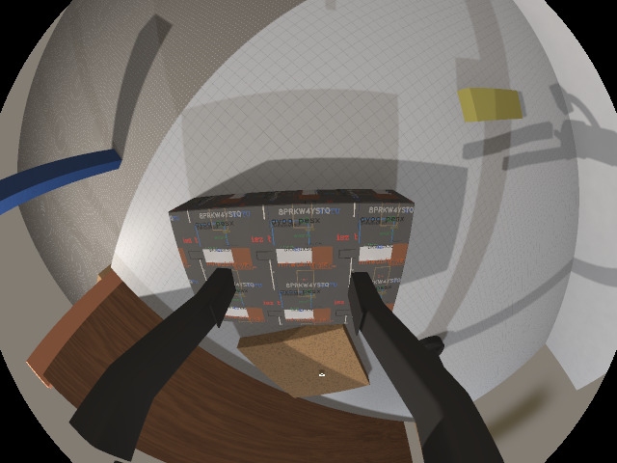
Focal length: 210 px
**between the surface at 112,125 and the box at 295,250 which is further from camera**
surface at 112,125

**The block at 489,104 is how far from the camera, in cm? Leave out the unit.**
13.8

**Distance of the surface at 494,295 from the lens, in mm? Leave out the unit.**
280

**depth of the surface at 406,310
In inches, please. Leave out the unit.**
11.0

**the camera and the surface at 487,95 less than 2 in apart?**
no

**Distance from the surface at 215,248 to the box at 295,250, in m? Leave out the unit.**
0.076

